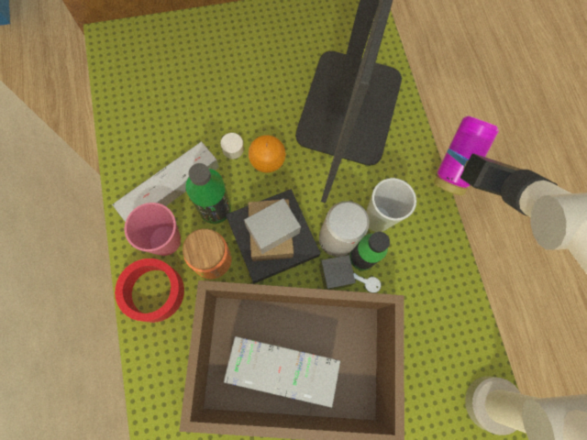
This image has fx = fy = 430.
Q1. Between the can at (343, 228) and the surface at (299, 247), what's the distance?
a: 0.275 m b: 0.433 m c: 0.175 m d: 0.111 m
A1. d

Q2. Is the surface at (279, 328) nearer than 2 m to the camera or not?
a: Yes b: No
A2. a

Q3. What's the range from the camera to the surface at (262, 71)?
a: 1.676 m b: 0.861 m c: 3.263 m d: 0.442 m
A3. b

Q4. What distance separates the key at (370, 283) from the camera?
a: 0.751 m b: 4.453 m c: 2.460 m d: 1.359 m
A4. a

